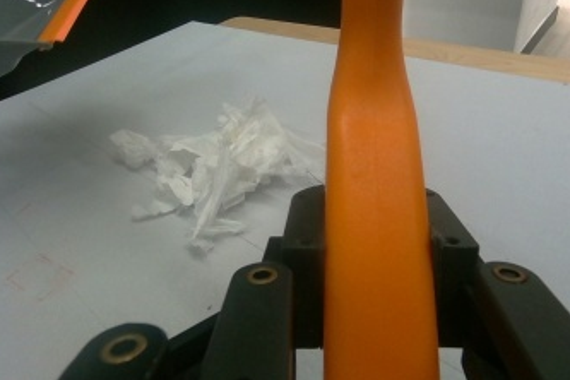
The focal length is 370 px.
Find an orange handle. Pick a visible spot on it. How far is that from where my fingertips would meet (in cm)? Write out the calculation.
Where the fingertips would meet: pixel (359, 216), depth ≈ 11.2 cm
Orange handle: pixel (379, 339), depth ≈ 7.0 cm
Ahead = object depth - fingertip depth = 7.0 - 11.2 = -4.2 cm
Right of the fingertips ≈ 0.0 cm
Down from the fingertips ≈ 2.1 cm
Distance = sqrt(ahead^2 + right^2 + down^2) = sqrt((-4.2)^2 + 0.0^2 + 2.1^2) = 4.7 cm
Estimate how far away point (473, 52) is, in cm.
46.4
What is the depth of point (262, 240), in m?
0.25
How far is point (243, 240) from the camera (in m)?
0.25
